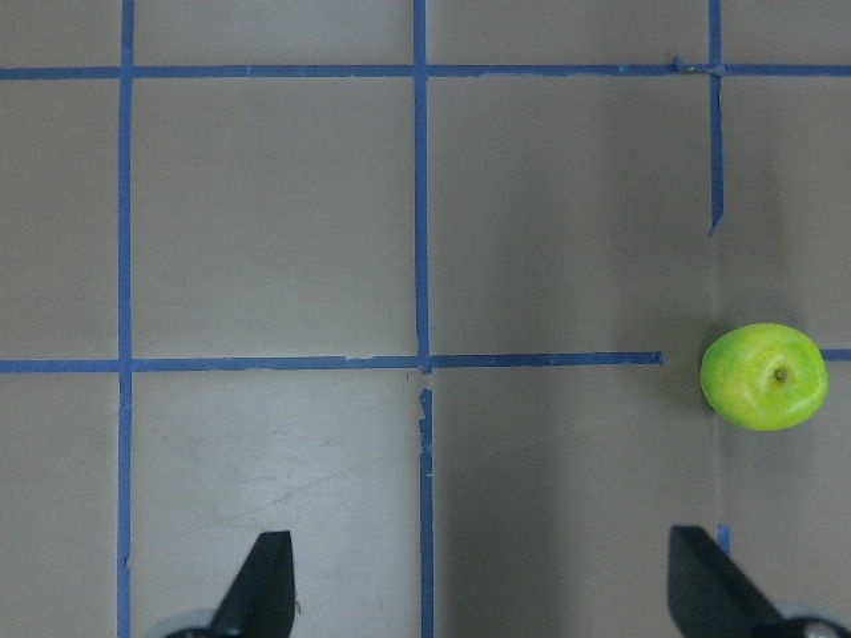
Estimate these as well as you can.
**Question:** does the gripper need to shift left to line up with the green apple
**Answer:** No

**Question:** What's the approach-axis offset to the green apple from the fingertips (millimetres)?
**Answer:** 280 millimeters

